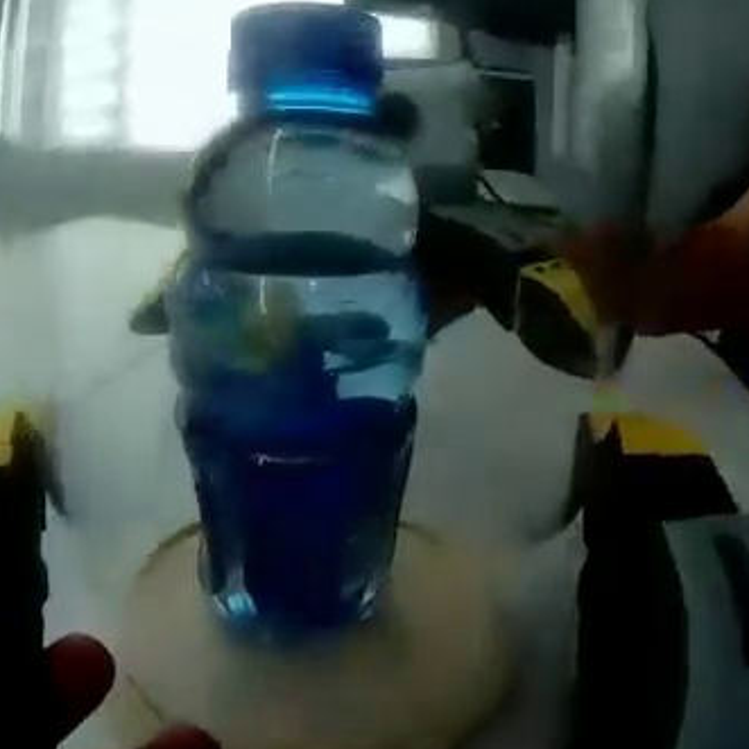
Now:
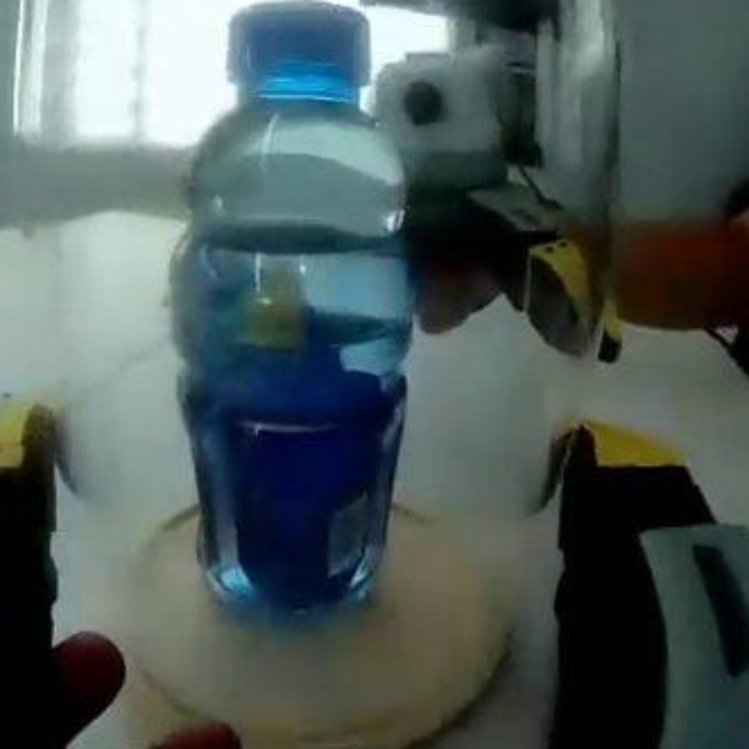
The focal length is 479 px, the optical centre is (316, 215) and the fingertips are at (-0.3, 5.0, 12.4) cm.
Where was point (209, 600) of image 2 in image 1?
[213, 622]
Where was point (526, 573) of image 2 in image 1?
[532, 595]
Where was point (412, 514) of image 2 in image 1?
[420, 532]
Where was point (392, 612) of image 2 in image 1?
[401, 635]
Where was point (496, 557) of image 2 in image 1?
[503, 578]
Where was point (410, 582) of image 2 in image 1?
[419, 603]
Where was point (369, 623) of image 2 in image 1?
[379, 647]
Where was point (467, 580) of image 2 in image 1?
[474, 600]
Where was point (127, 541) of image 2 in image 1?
[124, 558]
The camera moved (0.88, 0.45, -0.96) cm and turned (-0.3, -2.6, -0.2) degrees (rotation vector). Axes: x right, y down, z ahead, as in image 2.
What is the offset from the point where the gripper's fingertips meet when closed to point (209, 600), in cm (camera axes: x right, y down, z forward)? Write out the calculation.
In image 1: (213, 622)
Lens distortion: too large to triangulate
Estimated depth ≈ 14.1 cm
Right of the camera ≈ -4.3 cm
Down from the camera ≈ 15.4 cm
From the fingertips = (right, down, depth) − fingertips = (-4.3, 15.4, 14.1) − (-0.3, 5.0, 12.4) = (-4.0, 10.4, 1.7) cm
Between the fingers? no
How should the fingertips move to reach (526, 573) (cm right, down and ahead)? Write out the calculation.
In image 1: (532, 595)
Lens distortion: too large to triangulate
Estimated depth ≈ 16.3 cm
Right of the camera ≈ 9.9 cm
Down from the camera ≈ 17.0 cm
From the fingertips = (right, down, depth) − fingertips = (9.9, 17.0, 16.3) − (-0.3, 5.0, 12.4) = (10.2, 12.0, 3.9) cm
Between the fingers? no
